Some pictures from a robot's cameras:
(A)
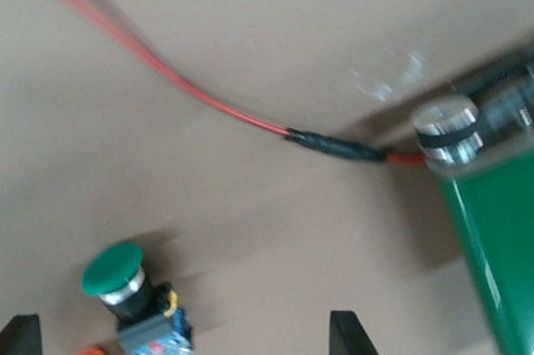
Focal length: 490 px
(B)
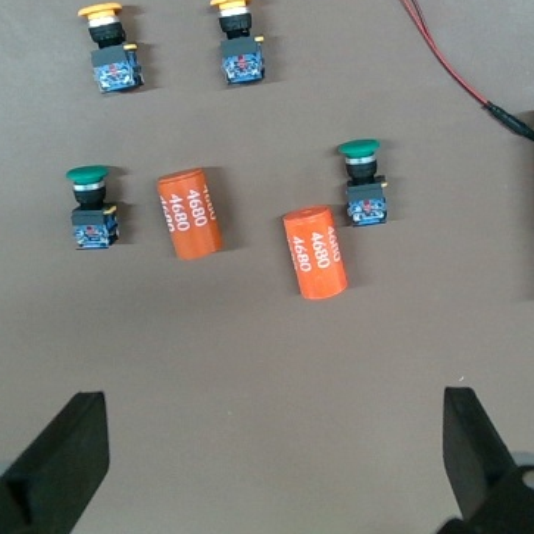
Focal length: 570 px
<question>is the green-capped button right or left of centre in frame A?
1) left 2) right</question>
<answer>1</answer>
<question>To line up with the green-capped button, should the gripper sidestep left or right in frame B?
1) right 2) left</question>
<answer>1</answer>
